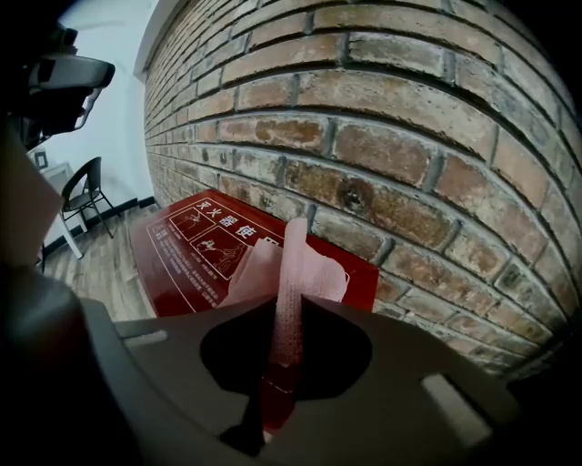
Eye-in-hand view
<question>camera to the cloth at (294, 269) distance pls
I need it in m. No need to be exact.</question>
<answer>I'd estimate 0.10 m.</answer>
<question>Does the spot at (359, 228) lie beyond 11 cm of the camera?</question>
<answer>Yes</answer>
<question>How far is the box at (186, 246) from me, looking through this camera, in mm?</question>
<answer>It's roughly 147 mm from the lens.</answer>
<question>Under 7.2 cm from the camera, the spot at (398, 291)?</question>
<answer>No</answer>
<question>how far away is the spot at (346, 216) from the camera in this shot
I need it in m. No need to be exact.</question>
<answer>0.17 m from the camera.</answer>
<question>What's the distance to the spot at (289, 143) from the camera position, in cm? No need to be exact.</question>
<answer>I'd say 17 cm.</answer>
